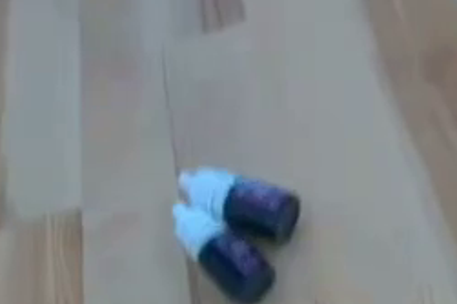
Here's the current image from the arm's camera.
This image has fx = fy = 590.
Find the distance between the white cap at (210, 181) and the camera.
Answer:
223mm from the camera.
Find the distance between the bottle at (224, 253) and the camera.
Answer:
206mm from the camera.
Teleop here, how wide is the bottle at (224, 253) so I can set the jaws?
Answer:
Approximately 16mm.
